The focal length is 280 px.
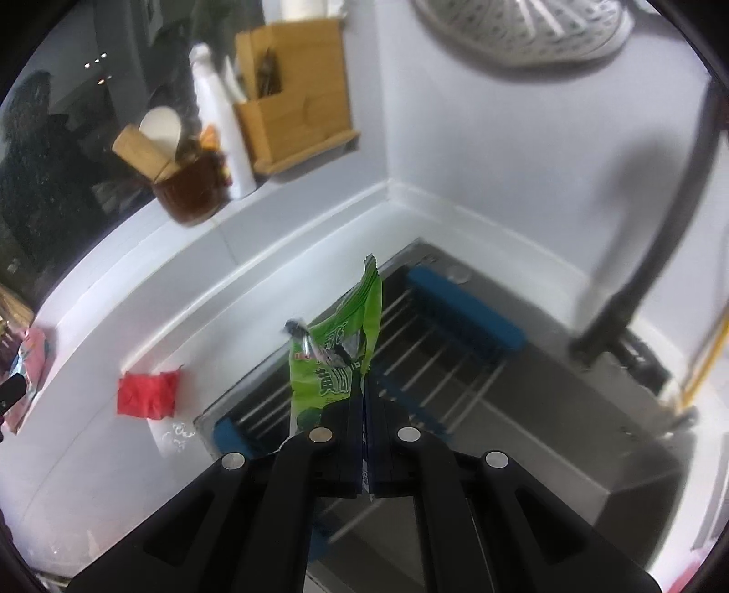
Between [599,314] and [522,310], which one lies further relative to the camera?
[522,310]

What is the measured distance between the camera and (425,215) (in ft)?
1.66

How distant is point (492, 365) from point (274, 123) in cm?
45.6

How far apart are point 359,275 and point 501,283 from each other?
22.1 centimetres

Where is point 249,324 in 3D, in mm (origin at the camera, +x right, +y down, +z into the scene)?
(-167, 21, 386)

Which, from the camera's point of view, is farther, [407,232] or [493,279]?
[407,232]

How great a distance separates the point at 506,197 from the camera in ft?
1.23

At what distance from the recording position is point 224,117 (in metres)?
0.28

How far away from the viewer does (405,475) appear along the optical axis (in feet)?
0.22

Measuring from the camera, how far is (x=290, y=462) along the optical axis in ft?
0.21

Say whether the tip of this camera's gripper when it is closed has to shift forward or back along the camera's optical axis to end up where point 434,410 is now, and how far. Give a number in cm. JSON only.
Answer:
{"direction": "forward", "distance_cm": 23.4}

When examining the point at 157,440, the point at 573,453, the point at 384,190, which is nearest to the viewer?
the point at 157,440

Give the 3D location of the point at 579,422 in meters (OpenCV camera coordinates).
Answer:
(0.334, 0.174, 0.313)

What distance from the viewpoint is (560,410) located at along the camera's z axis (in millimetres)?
337

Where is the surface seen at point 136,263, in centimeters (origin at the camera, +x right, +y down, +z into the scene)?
(-34.9, -7.1, 32.0)

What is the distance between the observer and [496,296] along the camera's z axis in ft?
1.24

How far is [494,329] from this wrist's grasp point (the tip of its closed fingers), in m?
0.28

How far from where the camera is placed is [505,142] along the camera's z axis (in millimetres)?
311

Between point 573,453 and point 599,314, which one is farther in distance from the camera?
point 573,453

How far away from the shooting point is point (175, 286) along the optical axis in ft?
1.10

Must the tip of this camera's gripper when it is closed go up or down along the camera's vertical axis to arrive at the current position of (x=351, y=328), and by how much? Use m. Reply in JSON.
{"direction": "up", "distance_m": 0.028}

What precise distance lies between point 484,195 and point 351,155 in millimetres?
239

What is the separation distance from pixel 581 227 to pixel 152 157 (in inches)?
23.83

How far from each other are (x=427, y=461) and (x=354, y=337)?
3.02 inches

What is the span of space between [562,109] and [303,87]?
34.9cm

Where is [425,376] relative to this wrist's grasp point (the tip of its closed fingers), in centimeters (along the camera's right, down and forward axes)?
(8.9, 6.1, 27.0)

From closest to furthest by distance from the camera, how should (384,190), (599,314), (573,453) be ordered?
(599,314), (573,453), (384,190)
